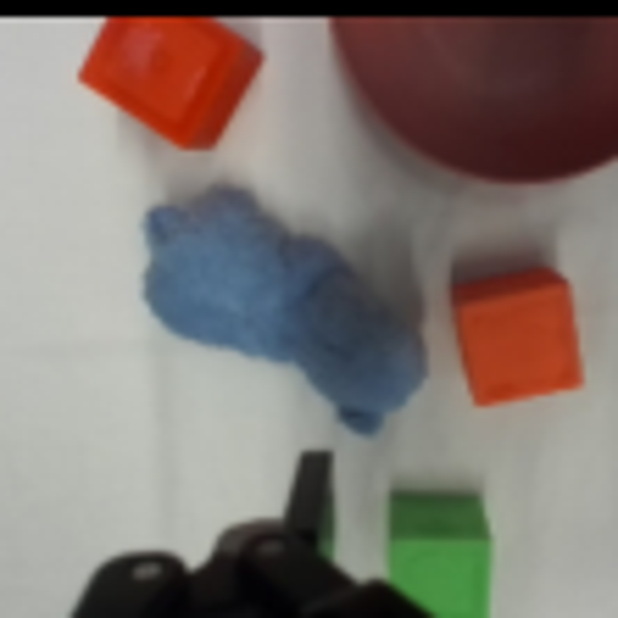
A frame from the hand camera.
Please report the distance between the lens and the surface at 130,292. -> Approx. 40.0 centimeters
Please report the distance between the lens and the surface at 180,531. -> Approx. 42.8 centimeters
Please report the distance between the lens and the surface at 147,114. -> Approx. 32.8 centimeters
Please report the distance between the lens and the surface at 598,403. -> Approx. 37.5 centimeters
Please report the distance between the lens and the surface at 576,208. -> Approx. 35.6 centimeters
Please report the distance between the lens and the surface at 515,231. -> Approx. 36.3 centimeters
